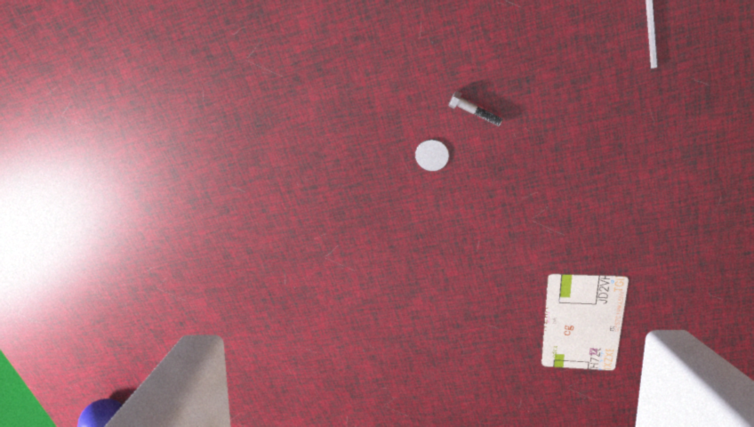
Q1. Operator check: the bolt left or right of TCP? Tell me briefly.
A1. The bolt? right.

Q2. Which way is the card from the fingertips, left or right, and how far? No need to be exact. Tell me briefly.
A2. Close to 6 in to the right.

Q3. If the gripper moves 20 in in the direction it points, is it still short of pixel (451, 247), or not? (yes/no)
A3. No.

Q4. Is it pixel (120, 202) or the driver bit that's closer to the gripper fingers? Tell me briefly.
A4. The nearer one: the driver bit.

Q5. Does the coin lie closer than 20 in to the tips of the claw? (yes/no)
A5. Yes.

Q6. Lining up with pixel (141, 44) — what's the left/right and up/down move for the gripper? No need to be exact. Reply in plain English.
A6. 7 in to the left and 3 in up to line up with pixel (141, 44).

